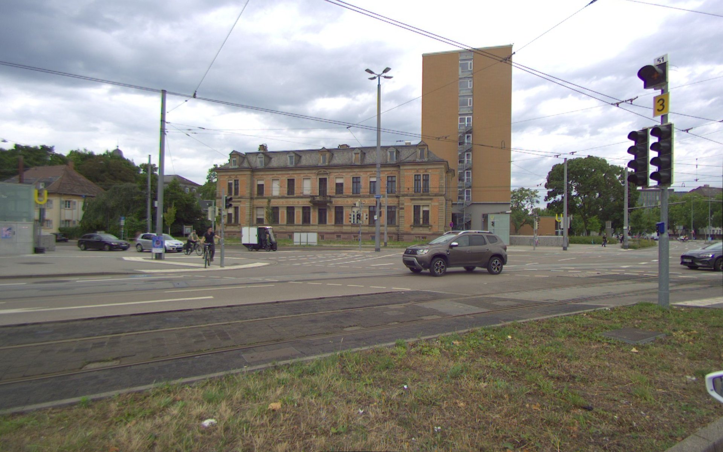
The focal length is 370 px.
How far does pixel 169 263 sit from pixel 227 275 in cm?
596

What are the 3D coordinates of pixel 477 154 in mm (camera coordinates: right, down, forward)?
(23209, -14594, 75855)

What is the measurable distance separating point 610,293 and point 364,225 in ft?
147

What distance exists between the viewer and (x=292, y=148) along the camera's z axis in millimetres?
59769

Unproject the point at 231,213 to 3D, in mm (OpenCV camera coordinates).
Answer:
(-20965, -2294, 58343)

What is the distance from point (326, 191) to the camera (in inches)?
2176

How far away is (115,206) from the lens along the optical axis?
58320 millimetres

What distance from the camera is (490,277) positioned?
12.4 m

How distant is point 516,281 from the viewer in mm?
11108

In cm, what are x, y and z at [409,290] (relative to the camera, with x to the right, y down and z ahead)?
(116, 149, 936)

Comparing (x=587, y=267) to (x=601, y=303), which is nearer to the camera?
(x=601, y=303)

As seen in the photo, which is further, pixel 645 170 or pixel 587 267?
pixel 587 267

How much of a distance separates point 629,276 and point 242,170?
53.9 m

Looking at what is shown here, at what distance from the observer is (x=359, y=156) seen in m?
54.6

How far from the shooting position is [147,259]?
58.3 ft

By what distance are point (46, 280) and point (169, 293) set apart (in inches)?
201

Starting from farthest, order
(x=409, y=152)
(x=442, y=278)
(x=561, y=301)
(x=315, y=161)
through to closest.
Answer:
(x=315, y=161)
(x=409, y=152)
(x=442, y=278)
(x=561, y=301)

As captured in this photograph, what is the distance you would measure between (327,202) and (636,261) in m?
40.5

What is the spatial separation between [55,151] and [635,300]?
102074mm

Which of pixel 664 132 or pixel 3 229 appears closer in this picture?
pixel 664 132

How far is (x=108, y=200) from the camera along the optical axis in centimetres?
5844

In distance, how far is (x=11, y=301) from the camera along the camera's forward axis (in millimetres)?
7448

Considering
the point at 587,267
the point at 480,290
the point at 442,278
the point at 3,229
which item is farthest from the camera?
the point at 3,229
